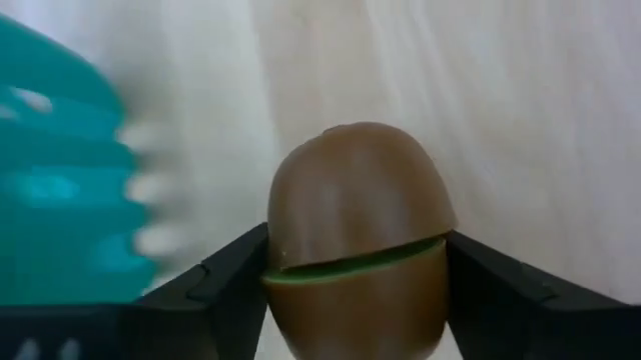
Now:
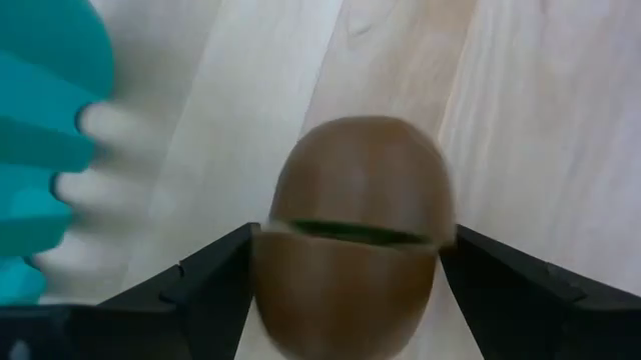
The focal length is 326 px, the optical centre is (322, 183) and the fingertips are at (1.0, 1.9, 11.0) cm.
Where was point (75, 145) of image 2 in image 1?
[120, 154]
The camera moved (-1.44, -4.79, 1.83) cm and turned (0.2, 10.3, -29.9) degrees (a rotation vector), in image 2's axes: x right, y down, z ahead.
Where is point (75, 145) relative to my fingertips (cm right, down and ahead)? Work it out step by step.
In image 1: (120, 154)
Lens distortion: small
Corrected for the turn = (120, 154) rotated by (-0.2, -10.3, 29.9) degrees = (80, 25)
Disparity in y = 25 - 145 = -120 px
Pixels from centre = 25 - 183 = -158 px
Depth = (focal length * move down - pixels from centre * move ahead) / disparity = (326 * (-4.79) - (-158) * 1.83) / (-120) = (-1561.54 - (-289.14)) / (-120) = -1272.4 / (-120) = 10.6 cm
Right of the camera ≈ -8.2 cm
Down from the camera ≈ -1.2 cm
Offset = (right, down, depth) - fingertips = (-8.2, -1.2, 10.6) - (1.0, 1.9, 11.0) = (-9.2, -3.1, -0.4) cm
Between the fingers? no
